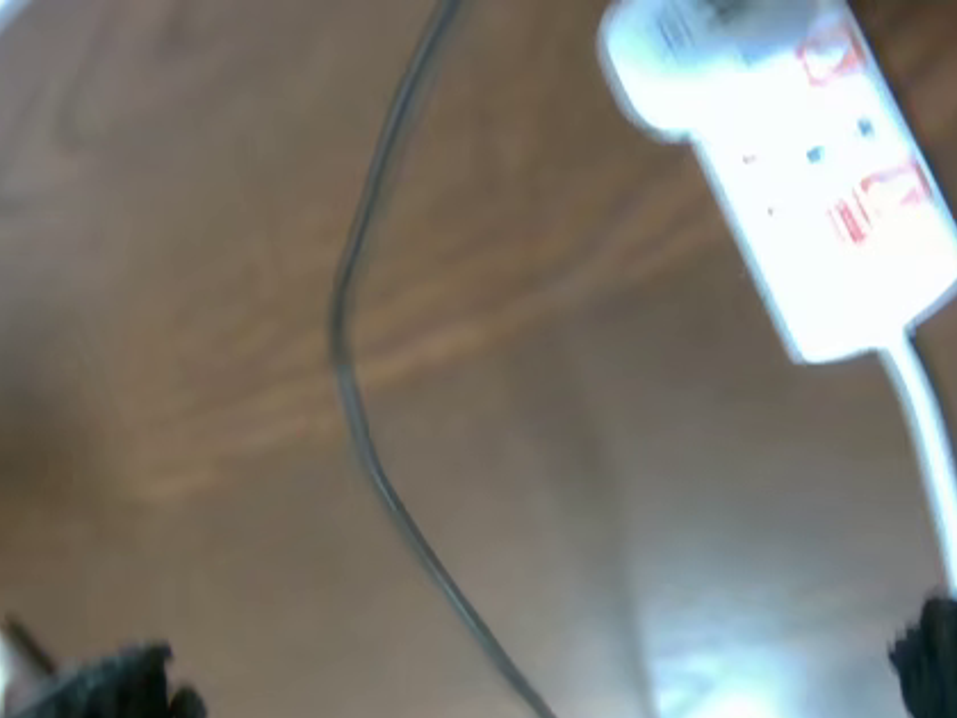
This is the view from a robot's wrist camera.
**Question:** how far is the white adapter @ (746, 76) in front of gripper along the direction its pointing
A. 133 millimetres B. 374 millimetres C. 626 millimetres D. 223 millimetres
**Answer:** D.

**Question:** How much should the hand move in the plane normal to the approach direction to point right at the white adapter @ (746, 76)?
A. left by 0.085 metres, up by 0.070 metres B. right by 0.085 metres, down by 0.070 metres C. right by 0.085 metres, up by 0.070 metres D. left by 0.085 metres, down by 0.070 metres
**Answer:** C.

